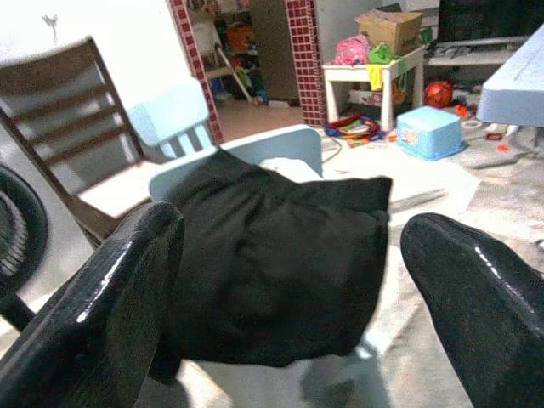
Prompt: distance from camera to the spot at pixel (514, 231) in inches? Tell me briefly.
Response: 47.0 in, roughly.

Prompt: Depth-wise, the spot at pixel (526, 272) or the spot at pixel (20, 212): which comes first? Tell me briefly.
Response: The spot at pixel (526, 272), it seems.

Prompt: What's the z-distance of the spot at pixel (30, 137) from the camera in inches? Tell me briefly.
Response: Looks like 42.6 in.

